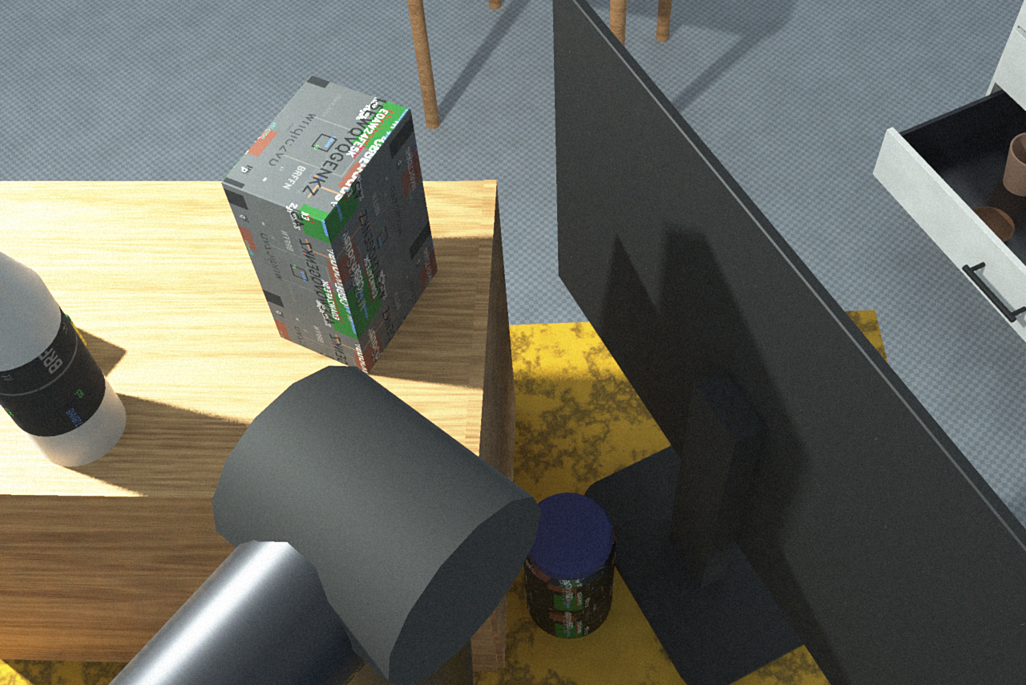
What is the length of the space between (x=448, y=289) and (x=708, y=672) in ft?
1.374

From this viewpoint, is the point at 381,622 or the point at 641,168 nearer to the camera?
the point at 381,622

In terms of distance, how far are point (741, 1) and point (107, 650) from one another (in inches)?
78.68

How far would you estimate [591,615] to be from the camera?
960 mm

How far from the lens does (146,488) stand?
2.370 feet

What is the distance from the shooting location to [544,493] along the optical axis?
1.080 meters

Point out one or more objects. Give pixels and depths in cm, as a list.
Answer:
- jar (571, 566): 88.4 cm
- box (336, 220): 64.2 cm

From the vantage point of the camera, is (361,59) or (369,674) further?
(361,59)

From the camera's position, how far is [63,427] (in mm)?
696

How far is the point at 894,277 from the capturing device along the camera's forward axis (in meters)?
2.047

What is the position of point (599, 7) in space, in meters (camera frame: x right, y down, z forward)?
(0.191, -0.735, 2.489)

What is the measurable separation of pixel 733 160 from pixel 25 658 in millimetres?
1623

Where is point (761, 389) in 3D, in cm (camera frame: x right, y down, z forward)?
(17.0, 3.2, 77.6)

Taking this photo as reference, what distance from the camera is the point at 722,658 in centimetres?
97.4

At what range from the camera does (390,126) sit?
2.194ft

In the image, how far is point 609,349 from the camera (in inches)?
41.72

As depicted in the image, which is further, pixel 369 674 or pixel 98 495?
pixel 98 495

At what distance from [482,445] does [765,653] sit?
14.96 inches
